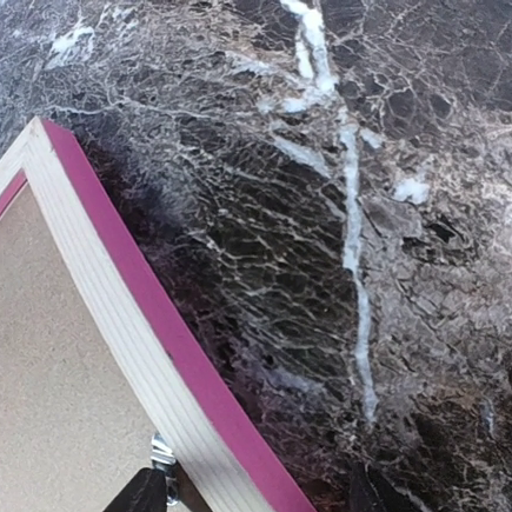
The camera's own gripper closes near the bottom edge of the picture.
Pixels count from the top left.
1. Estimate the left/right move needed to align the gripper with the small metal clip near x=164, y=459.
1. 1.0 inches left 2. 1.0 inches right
1
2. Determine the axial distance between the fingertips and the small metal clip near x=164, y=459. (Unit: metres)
0.007 metres
